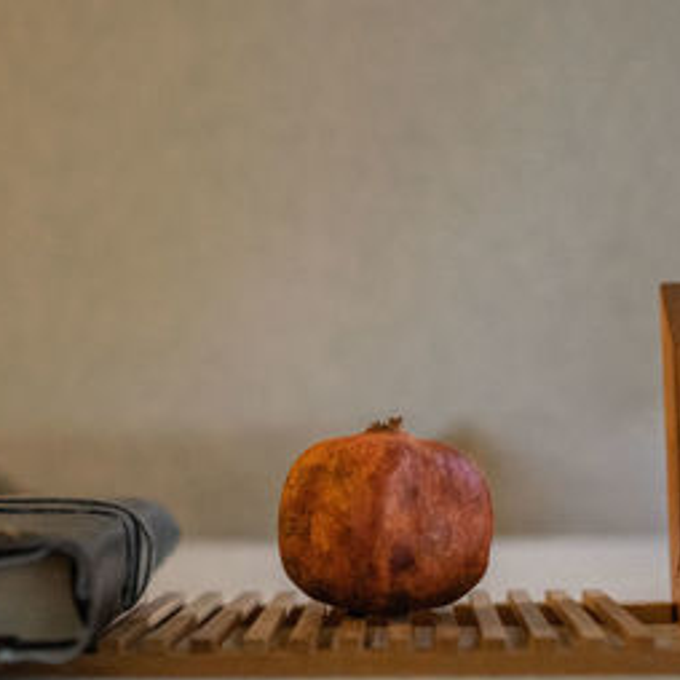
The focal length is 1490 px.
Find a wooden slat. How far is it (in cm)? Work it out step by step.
Location: (180, 625)
Endpoints: (145, 651), (220, 595)
Apparent span = sqrt((220 - 145)^2 + (651 - 595)^2) = 94 px
True span: about 3.9 cm
Depth = focal length * true span / apparent span = 1490 * 3.9 / 94 = 61.8 cm
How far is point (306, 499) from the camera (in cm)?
66.8
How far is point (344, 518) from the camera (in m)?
0.65
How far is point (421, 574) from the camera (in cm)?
65.5
